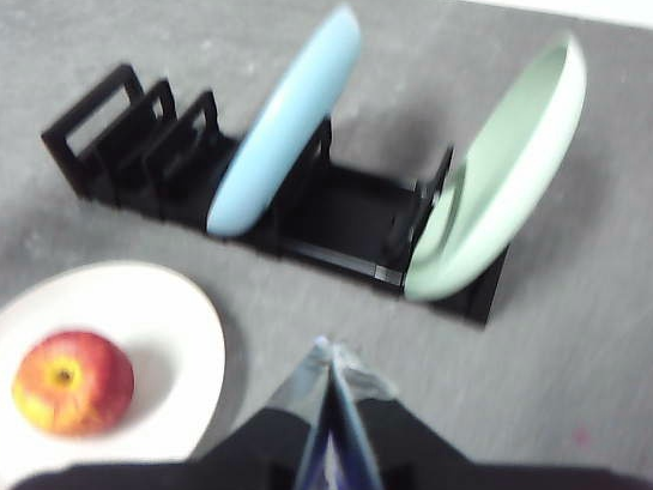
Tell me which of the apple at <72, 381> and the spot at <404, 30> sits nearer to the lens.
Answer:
the apple at <72, 381>
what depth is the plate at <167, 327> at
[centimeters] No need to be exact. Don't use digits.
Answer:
forty-two centimetres
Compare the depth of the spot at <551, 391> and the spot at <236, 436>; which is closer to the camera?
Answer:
the spot at <236, 436>
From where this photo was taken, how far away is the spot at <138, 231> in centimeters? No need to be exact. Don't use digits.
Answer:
fifty centimetres
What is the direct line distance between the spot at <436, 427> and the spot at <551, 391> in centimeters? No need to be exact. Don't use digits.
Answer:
nine centimetres
